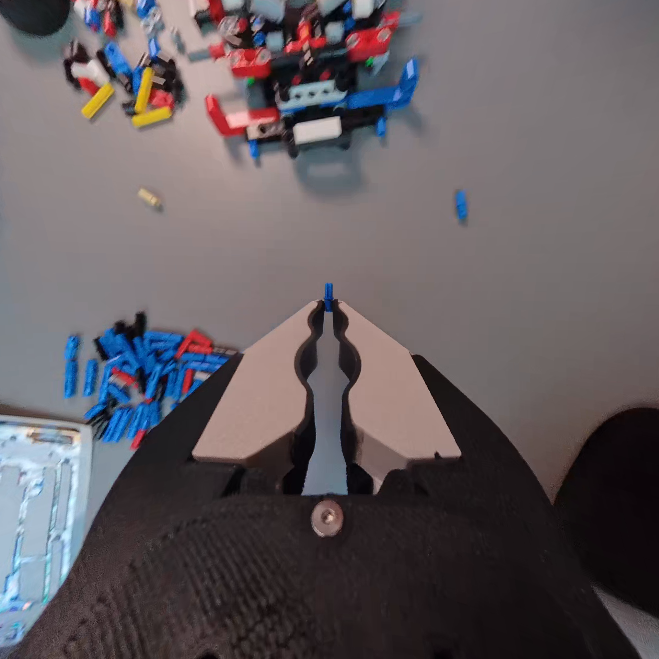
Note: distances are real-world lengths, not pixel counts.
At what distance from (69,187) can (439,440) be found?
0.25 metres

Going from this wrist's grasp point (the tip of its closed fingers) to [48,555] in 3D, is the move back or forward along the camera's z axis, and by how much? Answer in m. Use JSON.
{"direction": "forward", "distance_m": 0.037}

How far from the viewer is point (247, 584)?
4.3 centimetres

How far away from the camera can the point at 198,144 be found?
0.578ft

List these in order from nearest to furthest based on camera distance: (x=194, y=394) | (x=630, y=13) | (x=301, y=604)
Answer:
1. (x=301, y=604)
2. (x=194, y=394)
3. (x=630, y=13)

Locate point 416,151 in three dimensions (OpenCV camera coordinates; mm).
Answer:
(55, -114, 176)

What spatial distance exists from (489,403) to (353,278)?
0.412 ft

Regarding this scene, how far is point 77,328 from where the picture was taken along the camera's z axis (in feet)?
0.60

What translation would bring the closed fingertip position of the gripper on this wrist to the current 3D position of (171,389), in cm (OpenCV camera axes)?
(-10.5, 5.4, 3.0)

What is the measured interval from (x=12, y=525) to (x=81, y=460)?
59 millimetres

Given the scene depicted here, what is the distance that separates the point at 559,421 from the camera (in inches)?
7.44

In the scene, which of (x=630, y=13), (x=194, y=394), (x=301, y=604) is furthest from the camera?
(x=630, y=13)

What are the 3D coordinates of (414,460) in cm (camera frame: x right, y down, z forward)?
(2.0, 3.0, 6.4)

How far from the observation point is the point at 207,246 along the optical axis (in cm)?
18.1

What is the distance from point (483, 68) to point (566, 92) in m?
0.05

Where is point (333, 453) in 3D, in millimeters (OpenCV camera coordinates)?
(3, 86, 191)

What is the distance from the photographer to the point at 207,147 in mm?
176

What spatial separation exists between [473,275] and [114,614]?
20.5cm

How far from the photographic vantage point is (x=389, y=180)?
0.584 ft

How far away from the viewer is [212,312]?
184 mm

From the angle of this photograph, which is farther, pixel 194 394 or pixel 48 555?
pixel 48 555

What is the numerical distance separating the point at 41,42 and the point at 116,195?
10.0 centimetres

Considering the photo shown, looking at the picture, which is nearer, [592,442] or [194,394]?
[194,394]

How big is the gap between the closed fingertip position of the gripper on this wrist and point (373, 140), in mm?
112

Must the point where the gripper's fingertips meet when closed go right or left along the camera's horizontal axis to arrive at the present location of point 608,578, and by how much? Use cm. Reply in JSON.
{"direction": "right", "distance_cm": 18.1}

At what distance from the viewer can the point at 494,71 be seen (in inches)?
6.79

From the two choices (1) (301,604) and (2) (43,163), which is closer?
(1) (301,604)
